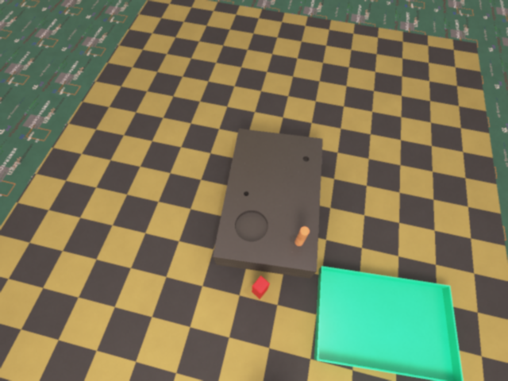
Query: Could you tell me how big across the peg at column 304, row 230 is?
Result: approximately 1.0 cm
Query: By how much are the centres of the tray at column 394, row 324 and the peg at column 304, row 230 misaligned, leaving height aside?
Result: approximately 13.4 cm
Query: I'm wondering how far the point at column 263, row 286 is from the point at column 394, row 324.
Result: approximately 17.4 cm
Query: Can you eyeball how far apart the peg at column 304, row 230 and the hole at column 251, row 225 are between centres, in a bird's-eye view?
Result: approximately 6.1 cm
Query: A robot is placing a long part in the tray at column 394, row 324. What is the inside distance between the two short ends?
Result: approximately 15.6 cm
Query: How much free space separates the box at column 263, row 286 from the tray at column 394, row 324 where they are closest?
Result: approximately 6.4 cm
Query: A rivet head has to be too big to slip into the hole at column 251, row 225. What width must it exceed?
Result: approximately 4.1 cm
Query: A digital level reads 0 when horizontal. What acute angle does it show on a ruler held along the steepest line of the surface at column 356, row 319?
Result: approximately 0°
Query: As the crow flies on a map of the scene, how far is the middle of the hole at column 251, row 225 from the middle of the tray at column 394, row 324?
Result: approximately 19.3 cm
